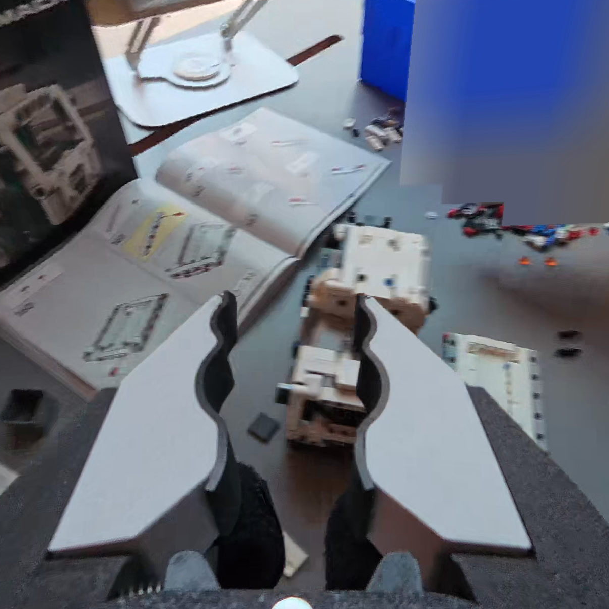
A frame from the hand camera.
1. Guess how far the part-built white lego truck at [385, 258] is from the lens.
0.248 m
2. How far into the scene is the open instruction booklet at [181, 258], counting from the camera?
0.347 m
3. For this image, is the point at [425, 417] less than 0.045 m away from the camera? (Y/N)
N
